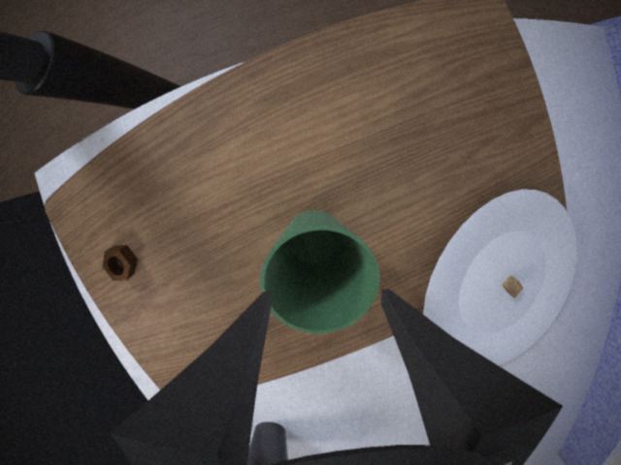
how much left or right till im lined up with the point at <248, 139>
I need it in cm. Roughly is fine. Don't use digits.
Seven centimetres left.

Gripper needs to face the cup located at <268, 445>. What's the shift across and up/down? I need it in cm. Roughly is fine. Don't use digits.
Seven centimetres left, thirty-one centimetres down.

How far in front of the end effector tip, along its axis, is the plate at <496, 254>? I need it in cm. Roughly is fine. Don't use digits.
Sixteen centimetres.

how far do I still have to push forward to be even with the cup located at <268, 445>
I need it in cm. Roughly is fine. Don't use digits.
Eleven centimetres.

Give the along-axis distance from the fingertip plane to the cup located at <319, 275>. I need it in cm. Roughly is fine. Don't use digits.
Thirteen centimetres.

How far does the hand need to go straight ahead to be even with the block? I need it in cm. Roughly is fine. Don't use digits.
Fourteen centimetres.

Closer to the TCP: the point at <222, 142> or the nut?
The point at <222, 142>.

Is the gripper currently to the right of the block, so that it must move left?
No.

